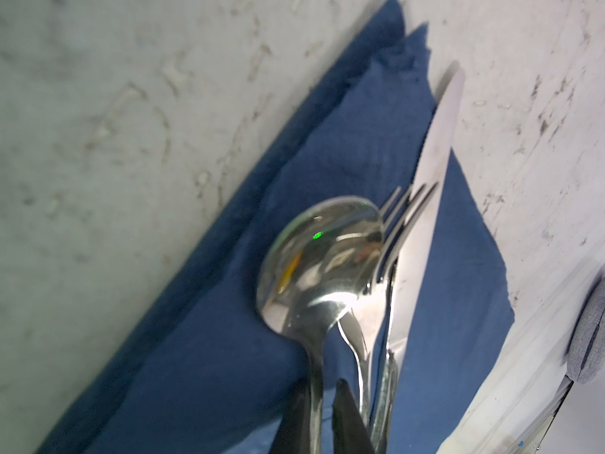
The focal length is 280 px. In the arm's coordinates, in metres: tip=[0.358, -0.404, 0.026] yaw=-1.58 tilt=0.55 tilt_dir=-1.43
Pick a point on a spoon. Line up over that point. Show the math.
Spoon: pixel (308, 291)
Going straight down, the gripper lands at: (321, 396)
Error right in the image ~ -0.007 m
Error up in the image ~ 0.044 m
Image right, in the arm's axes = (cos(yaw), sin(yaw)) = (cos(-1.58), sin(-1.58)) = (-0.009, -1.000)
Image up, in the arm's axes = (-sin(yaw), cos(yaw)) = (1.000, -0.009)
Move = error right * image right + error up * image up = -0.007 * (-0.009, -1.000) + 0.044 * (1.000, -0.009) = (0.044, 0.007) m
New position = tip + move = (0.358, -0.404) + (0.044, 0.007) = (0.402, -0.397) m
Length of the move = sqrt(0.044**2 + 0.007**2) = 0.045 m
Lined up before moving (within 0.02 m)? 0.045 >= 0.02, so no
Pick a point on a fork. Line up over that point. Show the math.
Fork: pixel (362, 320)
Going straight down, the gripper lands at: (321, 396)
Error right in the image ~ 0.017 m
Error up in the image ~ 0.022 m
Image right, in the arm's axes = (cos(yaw), sin(yaw)) = (cos(-1.58), sin(-1.58)) = (-0.009, -1.000)
Image up, in the arm's axes = (-sin(yaw), cos(yaw)) = (1.000, -0.009)
Move = error right * image right + error up * image up = 0.017 * (-0.009, -1.000) + 0.022 * (1.000, -0.009) = (0.022, -0.017) m
New position = tip + move = (0.358, -0.404) + (0.022, -0.017) = (0.380, -0.421) m
Length of the move = sqrt(0.022**2 + (-0.017)**2) = 0.028 m
Lined up before moving (within 0.02 m)? 0.028 >= 0.02, so no
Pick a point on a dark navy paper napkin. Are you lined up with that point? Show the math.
Dark navy paper napkin: pixel (175, 418)
Going straight down, the gripper lands at: (321, 396)
Error right in the image ~ -0.042 m
Error up in the image ~ 0.019 m, ignoring height (the point only appears below the landing spot because of the viewpoint)
Image right, in the arm's axes = (cos(yaw), sin(yaw)) = (cos(-1.58), sin(-1.58)) = (-0.009, -1.000)
Image up, in the arm's axes = (-sin(yaw), cos(yaw)) = (1.000, -0.009)
Move = error right * image right + error up * image up = -0.042 * (-0.009, -1.000) + 0.019 * (1.000, -0.009) = (0.019, 0.042) m
New position = tip + move = (0.358, -0.404) + (0.019, 0.042) = (0.377, -0.362) m
Length of the move = sqrt(0.019**2 + 0.042**2) = 0.046 m
Lined up (within 0.02 m)? 0.046 >= 0.02, so no
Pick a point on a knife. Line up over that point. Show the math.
Knife: pixel (435, 154)
Going straight down, the gripper lands at: (321, 396)
Error right in the image ~ 0.041 m
Error up in the image ~ 0.073 m
Image right, in the arm's axes = (cos(yaw), sin(yaw)) = (cos(-1.58), sin(-1.58)) = (-0.009, -1.000)
Image up, in the arm's axes = (-sin(yaw), cos(yaw)) = (1.000, -0.009)
Move = error right * image right + error up * image up = 0.041 * (-0.009, -1.000) + 0.073 * (1.000, -0.009) = (0.073, -0.042) m
New position = tip + move = (0.358, -0.404) + (0.073, -0.042) = (0.431, -0.446) m
Length of the move = sqrt(0.073**2 + (-0.042)**2) = 0.084 m
Lined up before moving (within 0.02 m)? 0.084 >= 0.02, so no
